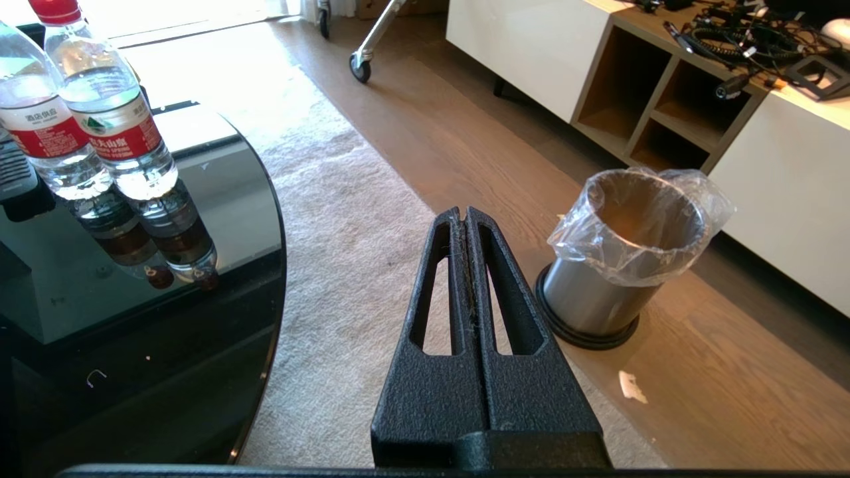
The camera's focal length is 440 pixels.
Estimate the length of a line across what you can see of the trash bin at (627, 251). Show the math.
Physical span ≈ 18.3 cm
Edges: (573, 205), (663, 282)
Span in the image = √((663 − 573)² + (282 − 205)²) = 118 px
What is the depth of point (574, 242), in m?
0.668
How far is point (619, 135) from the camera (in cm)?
117.3
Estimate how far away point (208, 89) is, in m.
1.436
